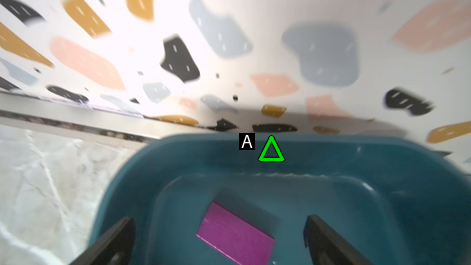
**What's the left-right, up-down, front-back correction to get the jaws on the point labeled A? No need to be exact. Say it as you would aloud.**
Four centimetres right / one centimetre up / five centimetres forward.

